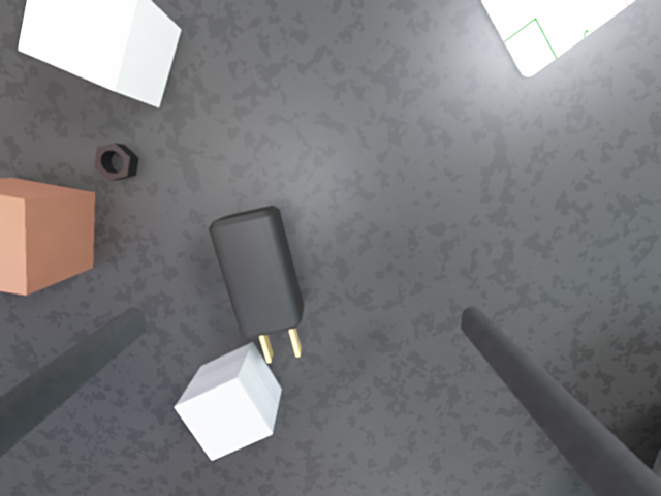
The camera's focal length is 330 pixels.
Which way is the nut, left or right of the gripper jaws?
1) left
2) right
1) left
The cube seen at (x=104, y=42), left or right of the fingertips, and how much?
1) 5.9 cm left
2) 5.9 cm right
1) 5.9 cm left
Relative move from jaws to the cube seen at (x=43, y=234)?
1) 9.1 cm right, then 2.9 cm up, then 0.8 cm forward
2) 9.1 cm left, then 2.9 cm down, then 0.8 cm forward
3) 9.1 cm right, then 2.9 cm down, then 0.8 cm forward
4) 9.1 cm left, then 2.9 cm up, then 0.8 cm forward
4) 9.1 cm left, then 2.9 cm up, then 0.8 cm forward
